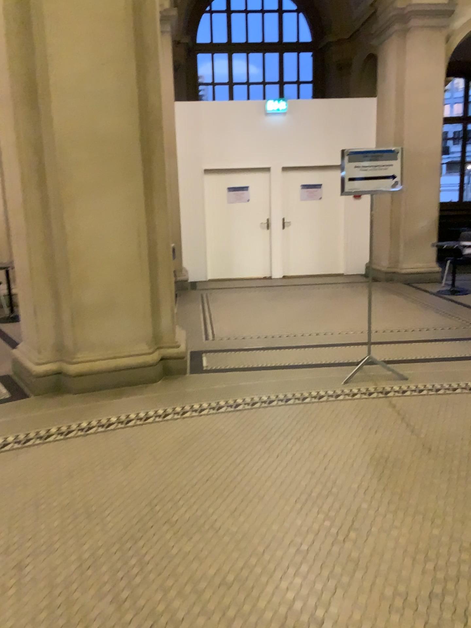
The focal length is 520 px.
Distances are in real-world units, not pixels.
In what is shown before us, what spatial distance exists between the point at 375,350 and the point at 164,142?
259 cm

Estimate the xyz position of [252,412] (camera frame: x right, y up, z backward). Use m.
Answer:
(0.12, -0.71, -3.52)

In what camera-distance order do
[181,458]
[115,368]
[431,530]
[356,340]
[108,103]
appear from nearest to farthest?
[431,530], [181,458], [108,103], [115,368], [356,340]

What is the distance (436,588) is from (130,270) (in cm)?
296

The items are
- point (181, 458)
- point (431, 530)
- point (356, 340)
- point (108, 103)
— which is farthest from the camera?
point (356, 340)

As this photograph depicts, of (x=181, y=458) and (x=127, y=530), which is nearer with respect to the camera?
(x=127, y=530)

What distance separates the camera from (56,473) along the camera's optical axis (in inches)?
109

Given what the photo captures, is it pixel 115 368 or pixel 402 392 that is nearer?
pixel 402 392

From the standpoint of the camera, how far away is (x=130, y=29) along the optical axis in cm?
372

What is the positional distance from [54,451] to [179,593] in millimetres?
1436

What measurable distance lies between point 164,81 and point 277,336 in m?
2.43

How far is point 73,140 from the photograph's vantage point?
3717 millimetres

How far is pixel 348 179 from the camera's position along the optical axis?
385 cm

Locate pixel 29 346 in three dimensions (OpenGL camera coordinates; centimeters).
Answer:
(-160, -30, -407)

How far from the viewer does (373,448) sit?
2932 millimetres

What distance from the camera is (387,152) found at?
3875 mm

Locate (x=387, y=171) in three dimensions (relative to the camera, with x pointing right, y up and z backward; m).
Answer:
(1.14, 1.01, -3.88)

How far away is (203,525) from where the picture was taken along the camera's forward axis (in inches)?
89.8

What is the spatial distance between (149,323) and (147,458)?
4.94 feet

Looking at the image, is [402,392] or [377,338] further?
[377,338]

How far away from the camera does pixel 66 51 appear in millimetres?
3617

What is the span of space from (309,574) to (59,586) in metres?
0.93

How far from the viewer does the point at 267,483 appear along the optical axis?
261cm
